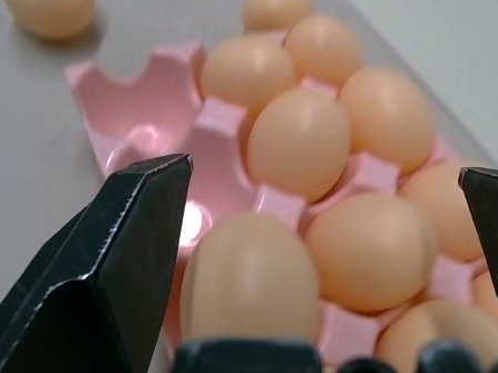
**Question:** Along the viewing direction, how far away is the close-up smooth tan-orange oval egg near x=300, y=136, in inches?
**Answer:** 6.6 inches

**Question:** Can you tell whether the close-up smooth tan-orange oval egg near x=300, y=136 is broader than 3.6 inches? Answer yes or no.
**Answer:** no

